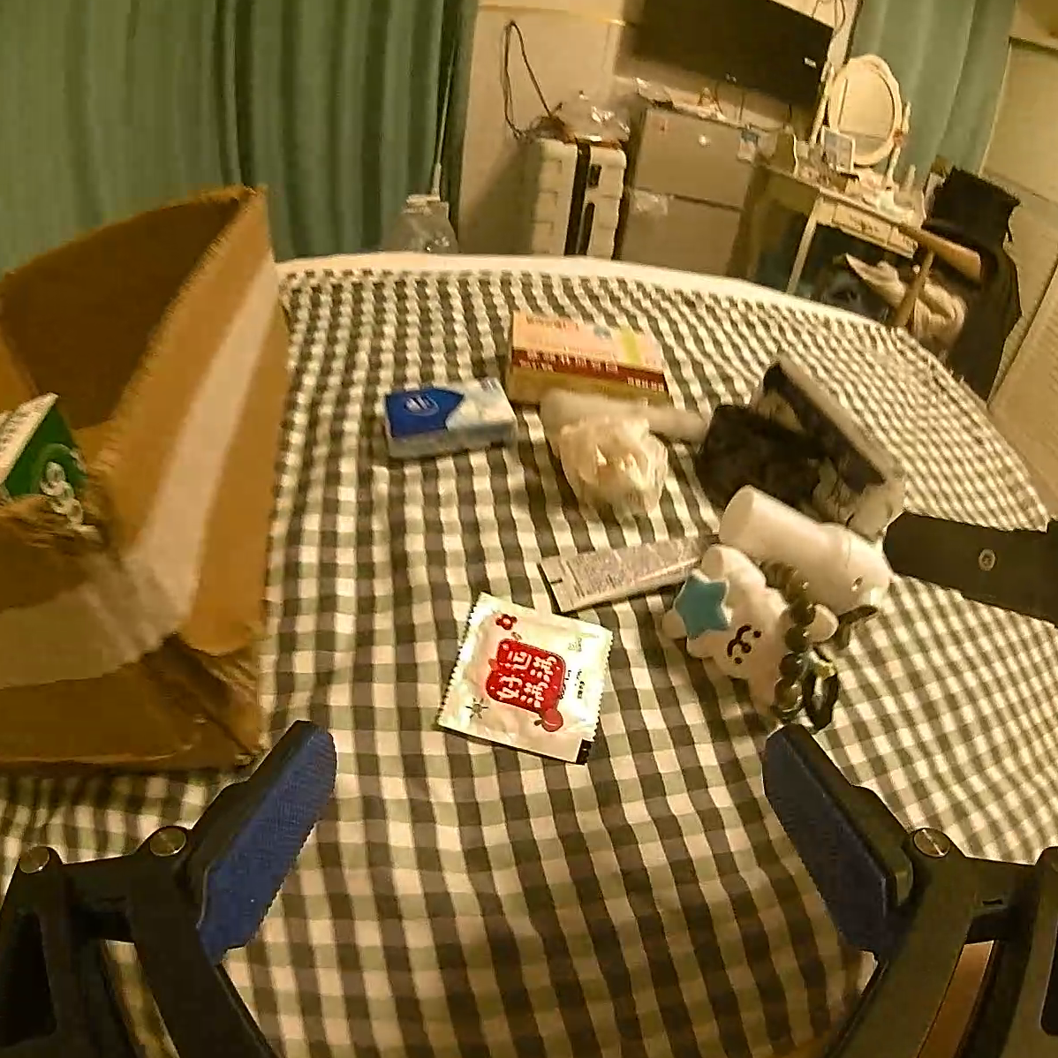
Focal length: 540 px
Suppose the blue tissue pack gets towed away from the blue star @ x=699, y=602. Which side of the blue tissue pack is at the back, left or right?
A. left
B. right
B.
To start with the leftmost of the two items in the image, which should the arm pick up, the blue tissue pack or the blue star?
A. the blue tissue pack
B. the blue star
A.
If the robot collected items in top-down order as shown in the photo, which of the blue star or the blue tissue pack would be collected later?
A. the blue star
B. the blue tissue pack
A.
